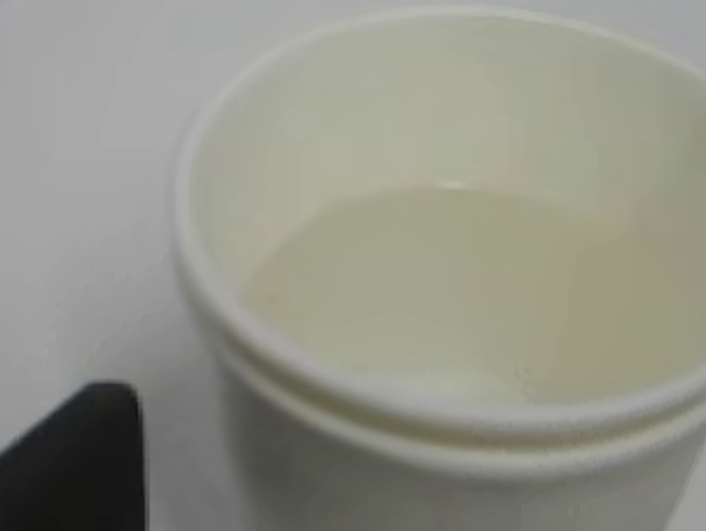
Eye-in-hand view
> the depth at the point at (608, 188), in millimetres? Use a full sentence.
From the lens, the point at (608, 188) is about 162 mm away.
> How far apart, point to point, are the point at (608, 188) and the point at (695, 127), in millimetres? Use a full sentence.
Between the point at (608, 188) and the point at (695, 127), the distance is 19 mm.
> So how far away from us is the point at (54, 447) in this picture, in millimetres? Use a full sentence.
In this image, the depth of the point at (54, 447) is roughly 100 mm.
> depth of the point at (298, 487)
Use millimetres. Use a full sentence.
From the viewpoint of this photo, the point at (298, 487) is 116 mm away.
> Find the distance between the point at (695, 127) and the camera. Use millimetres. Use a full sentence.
Measured from the camera, the point at (695, 127) is 147 mm away.
